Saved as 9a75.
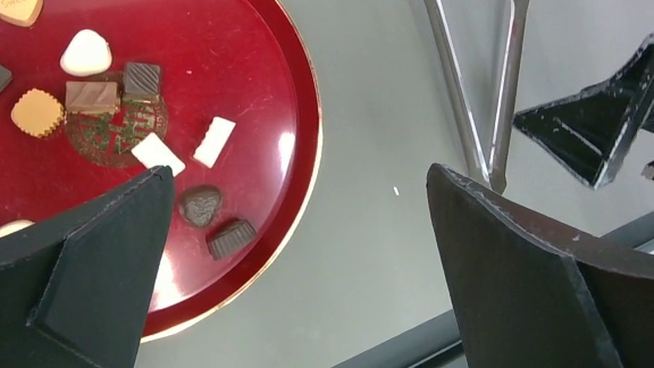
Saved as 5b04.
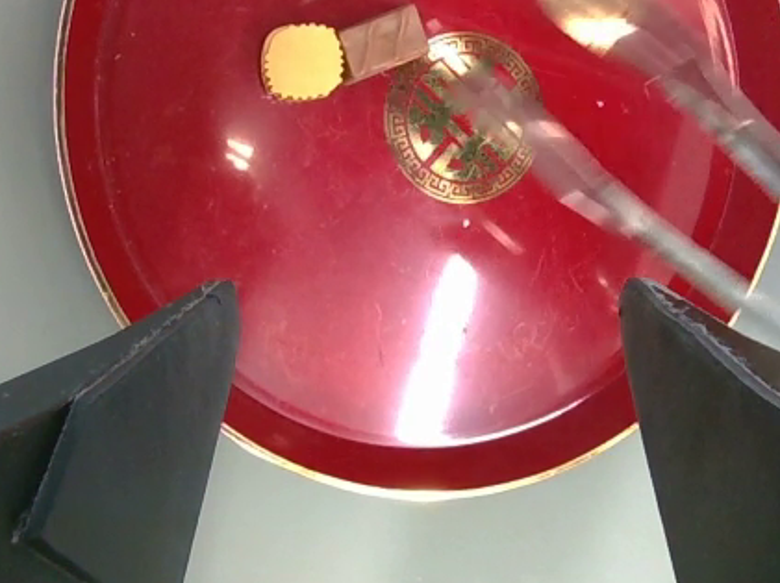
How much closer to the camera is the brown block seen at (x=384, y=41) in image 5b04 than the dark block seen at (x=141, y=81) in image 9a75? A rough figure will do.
0.05 metres
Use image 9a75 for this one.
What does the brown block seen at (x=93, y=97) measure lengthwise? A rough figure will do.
approx. 0.03 metres
